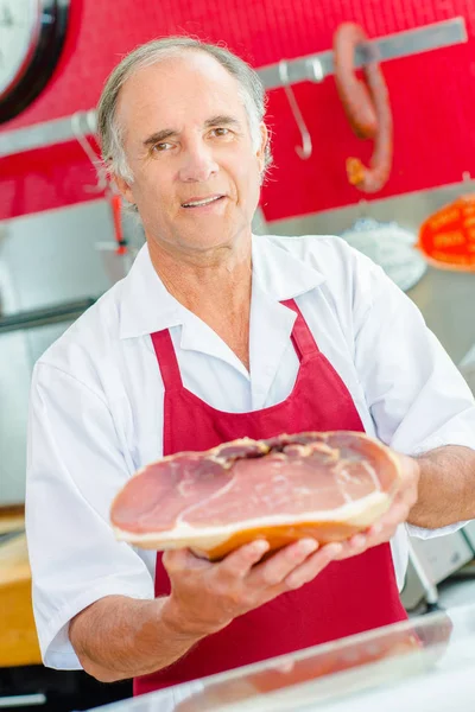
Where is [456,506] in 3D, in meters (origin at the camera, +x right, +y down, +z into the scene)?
(0.33, 0.22, 1.50)

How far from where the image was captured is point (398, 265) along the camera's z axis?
2.95 meters

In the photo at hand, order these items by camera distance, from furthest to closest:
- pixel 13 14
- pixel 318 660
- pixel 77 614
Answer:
pixel 13 14 → pixel 77 614 → pixel 318 660

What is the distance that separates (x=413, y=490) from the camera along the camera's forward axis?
124cm

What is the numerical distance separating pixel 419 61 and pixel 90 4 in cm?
108

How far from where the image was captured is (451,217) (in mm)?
2922

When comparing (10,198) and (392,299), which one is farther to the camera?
(10,198)

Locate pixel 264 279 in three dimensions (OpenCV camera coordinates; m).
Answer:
(0.05, -0.13, 1.76)

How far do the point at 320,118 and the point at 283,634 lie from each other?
6.04ft

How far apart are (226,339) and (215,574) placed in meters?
0.67

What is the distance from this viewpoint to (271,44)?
301 centimetres

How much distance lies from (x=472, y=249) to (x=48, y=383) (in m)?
1.67

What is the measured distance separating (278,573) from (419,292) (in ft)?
6.47

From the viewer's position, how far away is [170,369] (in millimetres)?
1649

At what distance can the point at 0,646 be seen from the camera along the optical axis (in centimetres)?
246

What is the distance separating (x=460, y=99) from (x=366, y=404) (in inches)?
57.4

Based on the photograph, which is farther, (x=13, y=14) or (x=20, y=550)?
(x=13, y=14)

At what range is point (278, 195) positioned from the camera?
10.1 feet

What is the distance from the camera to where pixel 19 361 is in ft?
10.8

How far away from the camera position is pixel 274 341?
65.7 inches

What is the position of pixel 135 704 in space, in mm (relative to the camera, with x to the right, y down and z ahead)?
(-103, 353, 1026)

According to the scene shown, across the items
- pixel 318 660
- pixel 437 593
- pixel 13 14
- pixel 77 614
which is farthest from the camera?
pixel 13 14

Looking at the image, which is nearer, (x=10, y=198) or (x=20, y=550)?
(x=20, y=550)
